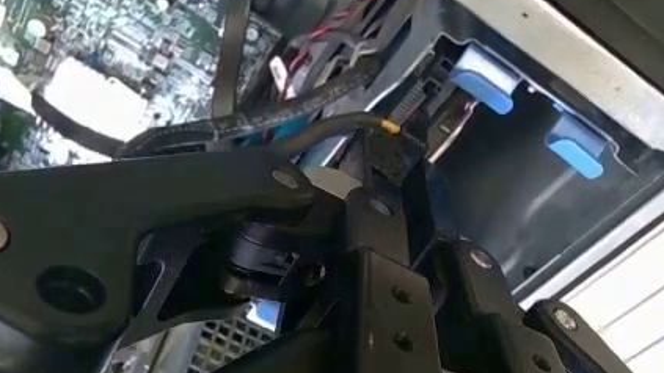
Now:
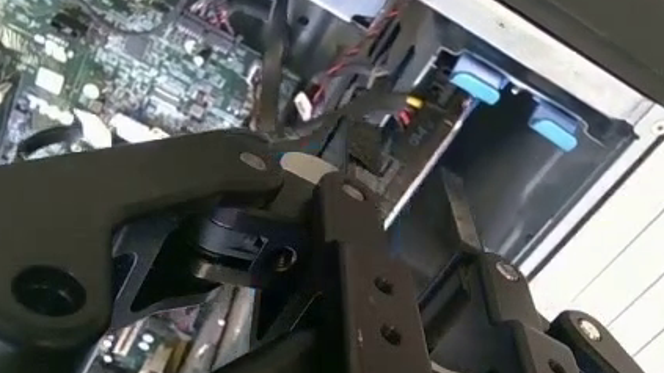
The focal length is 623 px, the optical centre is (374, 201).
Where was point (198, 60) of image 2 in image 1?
[163, 3]
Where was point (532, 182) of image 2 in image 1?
[539, 200]
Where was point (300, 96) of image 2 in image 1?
[276, 59]
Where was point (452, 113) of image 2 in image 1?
[451, 117]
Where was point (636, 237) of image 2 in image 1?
[645, 242]
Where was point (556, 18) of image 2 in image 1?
[601, 12]
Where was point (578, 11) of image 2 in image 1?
[633, 7]
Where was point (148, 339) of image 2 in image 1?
hidden
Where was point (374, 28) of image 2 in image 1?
out of view
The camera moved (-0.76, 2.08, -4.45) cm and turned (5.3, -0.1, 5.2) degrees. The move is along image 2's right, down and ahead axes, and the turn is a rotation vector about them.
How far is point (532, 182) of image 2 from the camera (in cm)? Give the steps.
Match in image 1: (539, 200)
Lens distortion: small
Without the rotation = (539, 200) rotated by (-5.3, 0.1, -5.2) degrees = (543, 243)
Disparity in y = 243 - 182 = 61 px
Pixels from centre = 243 - 201 = 42 px
Depth = (focal length * move down - pixels from centre * move ahead) / disparity = (623 * 2.08 - 42 * (-4.45)) / 61 = (1295.84 - (-186.9)) / 61 = 1482.74 / 61 = 24.3 cm
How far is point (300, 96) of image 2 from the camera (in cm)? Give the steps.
Match in image 1: (276, 59)
Lens distortion: small
Without the rotation = (276, 59) rotated by (-5.3, 0.1, -5.2) degrees = (269, 128)
Disparity in y = 128 - 96 = 32 px
Pixels from centre = 128 - 201 = -73 px
Depth = (focal length * move down - pixels from centre * move ahead) / disparity = (623 * 2.08 - (-73) * (-4.45)) / 32 = (1295.84 - 324.85) / 32 = 970.99 / 32 = 30.3 cm
